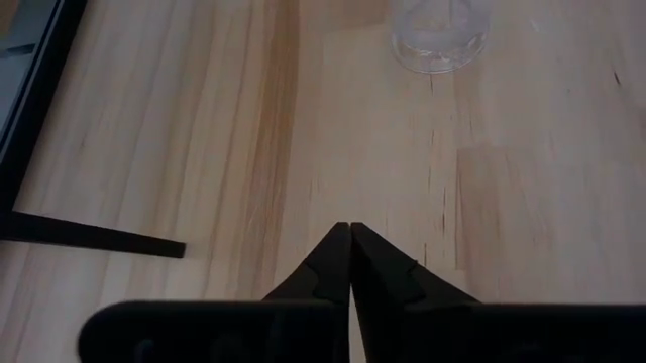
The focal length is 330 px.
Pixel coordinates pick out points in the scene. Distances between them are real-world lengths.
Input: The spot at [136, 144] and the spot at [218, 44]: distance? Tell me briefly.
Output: Close to 11.1 cm.
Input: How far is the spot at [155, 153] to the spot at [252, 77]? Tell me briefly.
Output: Just about 10.2 cm.
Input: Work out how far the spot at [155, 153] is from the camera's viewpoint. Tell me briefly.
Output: Somewhere near 26.8 cm.
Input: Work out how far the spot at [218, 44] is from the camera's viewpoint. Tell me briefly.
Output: That's 28.5 cm.
